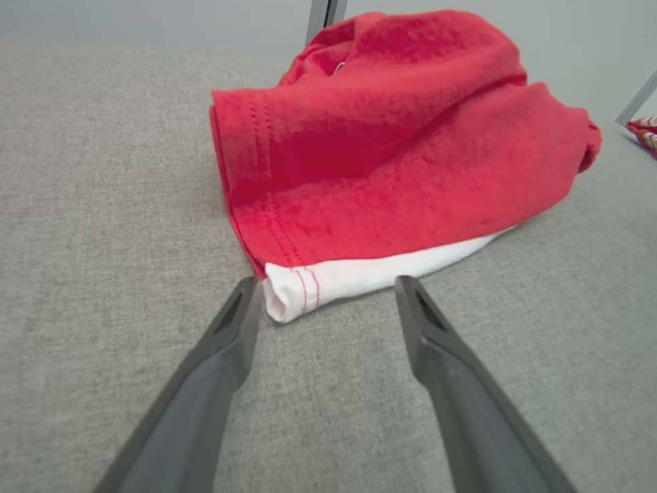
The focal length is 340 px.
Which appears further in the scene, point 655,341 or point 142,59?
point 142,59

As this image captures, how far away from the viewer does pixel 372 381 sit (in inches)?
4.63

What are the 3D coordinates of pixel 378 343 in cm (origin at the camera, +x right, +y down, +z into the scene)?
(1.8, 3.6, 12.7)

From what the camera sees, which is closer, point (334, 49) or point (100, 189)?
point (100, 189)

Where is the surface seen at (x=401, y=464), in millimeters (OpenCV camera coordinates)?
(23, 68, 105)

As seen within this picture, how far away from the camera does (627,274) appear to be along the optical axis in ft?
0.662

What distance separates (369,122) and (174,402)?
11.8 cm

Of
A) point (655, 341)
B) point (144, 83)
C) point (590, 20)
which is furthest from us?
point (590, 20)

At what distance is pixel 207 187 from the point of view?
156 mm

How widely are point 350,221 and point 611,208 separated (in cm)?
23.6

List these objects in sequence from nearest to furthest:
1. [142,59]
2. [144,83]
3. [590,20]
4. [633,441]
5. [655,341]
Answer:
[633,441], [655,341], [144,83], [142,59], [590,20]

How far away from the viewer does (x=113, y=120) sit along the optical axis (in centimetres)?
17.8

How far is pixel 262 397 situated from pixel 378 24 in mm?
172

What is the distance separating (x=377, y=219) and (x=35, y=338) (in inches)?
5.02

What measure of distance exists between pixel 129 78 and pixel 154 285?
168mm

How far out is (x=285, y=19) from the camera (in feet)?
1.787

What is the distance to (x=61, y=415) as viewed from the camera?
0.299 ft

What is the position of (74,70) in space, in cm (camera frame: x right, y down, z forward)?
(-16.2, -11.2, 21.1)

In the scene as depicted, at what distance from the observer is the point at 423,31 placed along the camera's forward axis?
0.161 meters

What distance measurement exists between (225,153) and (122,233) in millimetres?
51

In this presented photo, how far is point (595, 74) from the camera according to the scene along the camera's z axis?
82.0cm

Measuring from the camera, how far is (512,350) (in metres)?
0.140

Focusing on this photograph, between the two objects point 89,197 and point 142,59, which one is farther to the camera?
point 142,59
